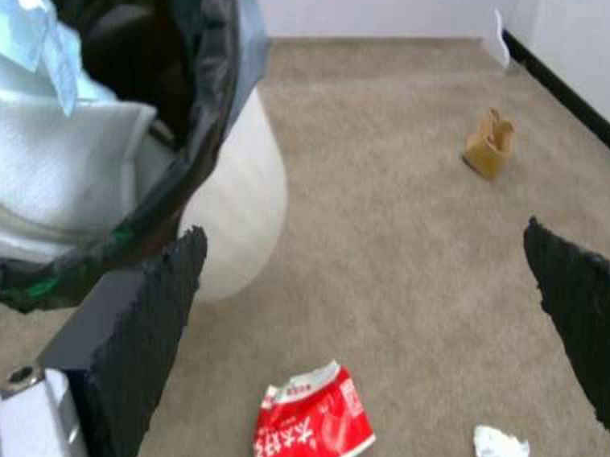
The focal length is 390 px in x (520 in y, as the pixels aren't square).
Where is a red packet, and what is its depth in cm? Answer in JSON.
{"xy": [315, 428], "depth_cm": 50.4}
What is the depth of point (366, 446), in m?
0.54
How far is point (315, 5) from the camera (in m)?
1.07
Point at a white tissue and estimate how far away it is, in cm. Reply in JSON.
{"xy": [502, 454], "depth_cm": 54.6}
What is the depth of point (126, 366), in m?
0.08
